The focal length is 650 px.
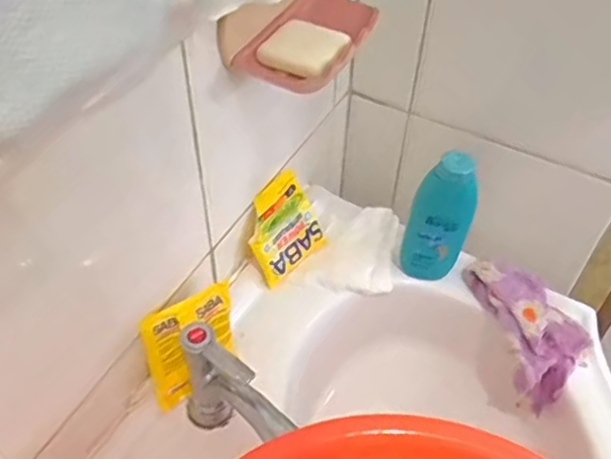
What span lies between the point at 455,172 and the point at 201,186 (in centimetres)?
22.8

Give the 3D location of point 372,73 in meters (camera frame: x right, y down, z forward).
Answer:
(0.077, -0.179, 0.744)

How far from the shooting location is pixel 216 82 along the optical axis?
1.641 feet

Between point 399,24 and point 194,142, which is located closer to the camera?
point 194,142

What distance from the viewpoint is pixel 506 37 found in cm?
66.0

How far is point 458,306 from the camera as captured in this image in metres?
0.69

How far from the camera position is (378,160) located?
2.727 ft

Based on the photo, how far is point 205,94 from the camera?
0.49 m

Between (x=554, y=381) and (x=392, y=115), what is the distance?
0.35 meters

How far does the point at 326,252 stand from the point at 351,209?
0.07m

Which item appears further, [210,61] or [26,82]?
[210,61]

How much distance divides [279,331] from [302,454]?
0.754 ft

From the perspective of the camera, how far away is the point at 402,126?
77.7cm

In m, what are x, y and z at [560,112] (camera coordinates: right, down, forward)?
(0.267, -0.123, 0.678)

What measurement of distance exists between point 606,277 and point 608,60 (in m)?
0.32

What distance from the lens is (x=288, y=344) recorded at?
2.285ft

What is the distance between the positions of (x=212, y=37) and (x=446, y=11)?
0.30 meters

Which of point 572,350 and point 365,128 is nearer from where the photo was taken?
point 572,350

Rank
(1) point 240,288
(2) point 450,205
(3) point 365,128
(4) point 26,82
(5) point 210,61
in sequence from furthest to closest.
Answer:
(3) point 365,128 > (1) point 240,288 > (2) point 450,205 > (5) point 210,61 > (4) point 26,82

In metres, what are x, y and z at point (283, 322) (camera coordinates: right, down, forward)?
(-0.024, 0.100, 0.692)

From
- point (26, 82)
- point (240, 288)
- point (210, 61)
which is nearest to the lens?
point (26, 82)

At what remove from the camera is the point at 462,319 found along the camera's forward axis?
0.70 meters

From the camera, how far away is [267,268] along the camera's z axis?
0.67 meters
